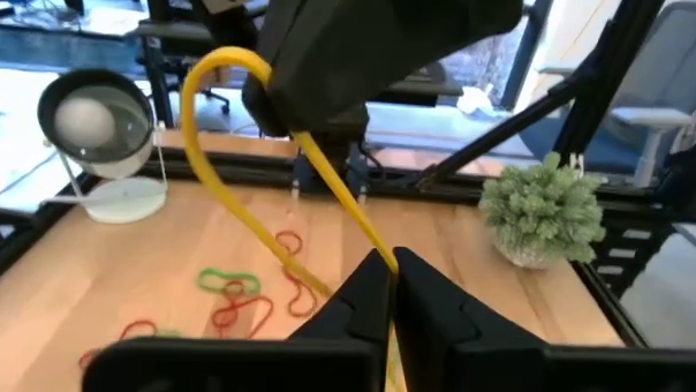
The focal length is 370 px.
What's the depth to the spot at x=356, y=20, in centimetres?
Approximately 7.5 cm
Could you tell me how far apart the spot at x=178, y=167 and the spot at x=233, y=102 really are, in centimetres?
Approximately 263.5 cm
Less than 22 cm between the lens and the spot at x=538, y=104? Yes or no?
No
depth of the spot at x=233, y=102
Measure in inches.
Approximately 120.2 in
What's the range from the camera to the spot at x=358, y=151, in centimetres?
Approximately 65.3 cm
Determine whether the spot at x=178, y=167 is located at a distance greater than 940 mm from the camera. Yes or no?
No
